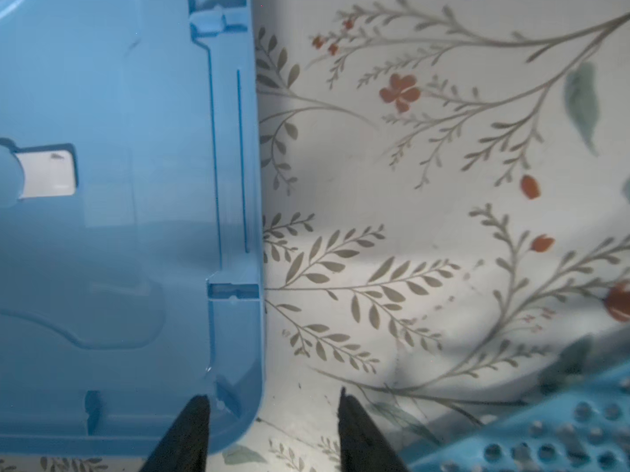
Give the sideways, vertical and forward/back distances from the fingertips to the blue lid at <65, 241>. Reply in plain English.
0.096 meters left, 0.025 meters up and 0.064 meters forward from the fingertips.

